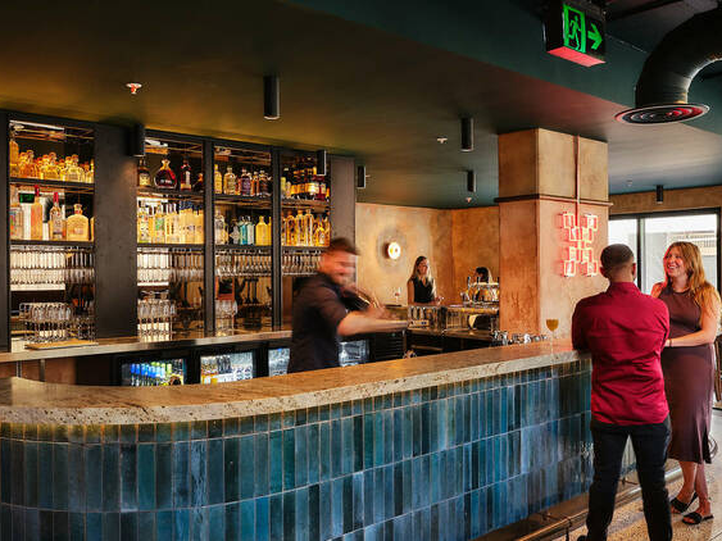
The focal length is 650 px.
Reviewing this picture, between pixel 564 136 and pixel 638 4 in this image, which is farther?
pixel 564 136

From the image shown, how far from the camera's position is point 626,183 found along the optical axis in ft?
33.8

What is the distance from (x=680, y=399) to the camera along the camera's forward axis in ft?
13.3

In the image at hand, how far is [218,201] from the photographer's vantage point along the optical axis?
20.2 feet

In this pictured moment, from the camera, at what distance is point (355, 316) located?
129 inches

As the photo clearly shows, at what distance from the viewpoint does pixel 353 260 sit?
3.72 m

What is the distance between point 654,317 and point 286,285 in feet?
18.1

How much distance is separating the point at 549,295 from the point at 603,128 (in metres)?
1.59

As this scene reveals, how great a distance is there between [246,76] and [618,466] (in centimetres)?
316

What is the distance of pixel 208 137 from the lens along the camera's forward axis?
6.07 m

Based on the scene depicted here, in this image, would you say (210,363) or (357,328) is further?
(210,363)

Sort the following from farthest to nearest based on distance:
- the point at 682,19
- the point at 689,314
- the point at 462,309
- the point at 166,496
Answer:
1. the point at 462,309
2. the point at 682,19
3. the point at 689,314
4. the point at 166,496

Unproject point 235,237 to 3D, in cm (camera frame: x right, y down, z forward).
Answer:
(-124, -32, 635)

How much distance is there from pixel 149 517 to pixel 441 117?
4048mm

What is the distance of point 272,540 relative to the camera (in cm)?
254

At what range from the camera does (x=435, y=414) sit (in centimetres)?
321

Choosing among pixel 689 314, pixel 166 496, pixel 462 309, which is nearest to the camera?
pixel 166 496

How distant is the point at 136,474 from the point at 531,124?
460 cm

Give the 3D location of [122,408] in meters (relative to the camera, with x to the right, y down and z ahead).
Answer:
(-0.82, 0.47, 2.19)

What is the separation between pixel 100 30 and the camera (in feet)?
10.8

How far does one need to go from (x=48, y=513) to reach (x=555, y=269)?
4.75 m

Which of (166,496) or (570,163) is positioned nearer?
(166,496)

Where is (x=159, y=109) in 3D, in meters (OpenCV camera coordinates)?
(-1.58, -1.26, 4.99)
